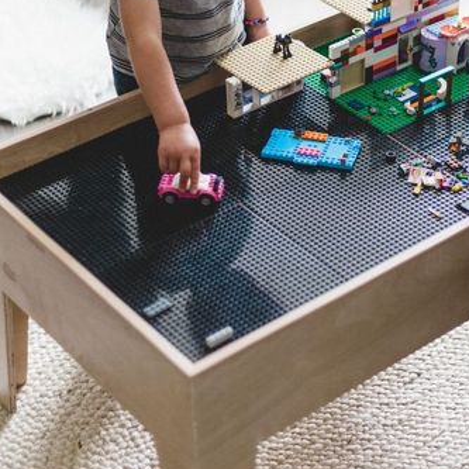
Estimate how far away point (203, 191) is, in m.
1.248
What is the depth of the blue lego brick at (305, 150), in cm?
133.2
